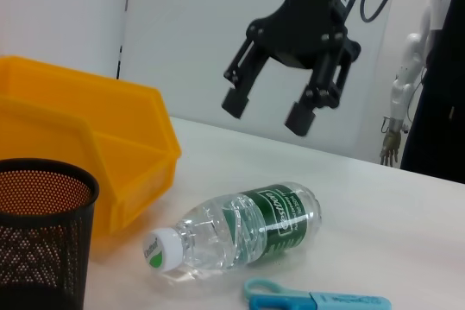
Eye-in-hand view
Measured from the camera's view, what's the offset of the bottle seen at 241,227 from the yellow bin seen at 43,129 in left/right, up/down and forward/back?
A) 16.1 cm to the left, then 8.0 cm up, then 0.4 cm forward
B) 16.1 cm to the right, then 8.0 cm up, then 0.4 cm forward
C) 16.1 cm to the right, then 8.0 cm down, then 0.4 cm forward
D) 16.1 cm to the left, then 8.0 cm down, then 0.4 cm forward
C)
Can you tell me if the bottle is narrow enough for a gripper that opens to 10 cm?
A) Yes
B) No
A)
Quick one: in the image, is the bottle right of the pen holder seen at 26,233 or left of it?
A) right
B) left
A)
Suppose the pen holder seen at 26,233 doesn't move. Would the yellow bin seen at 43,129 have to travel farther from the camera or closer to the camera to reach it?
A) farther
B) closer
B)
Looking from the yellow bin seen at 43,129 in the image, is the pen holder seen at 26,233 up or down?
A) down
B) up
A)
